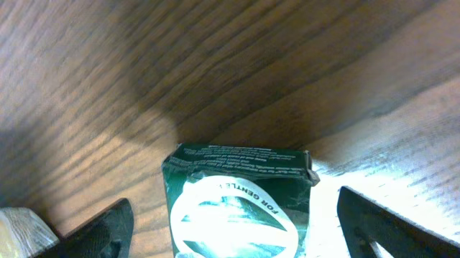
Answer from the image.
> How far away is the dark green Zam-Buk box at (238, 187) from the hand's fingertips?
0.019m.
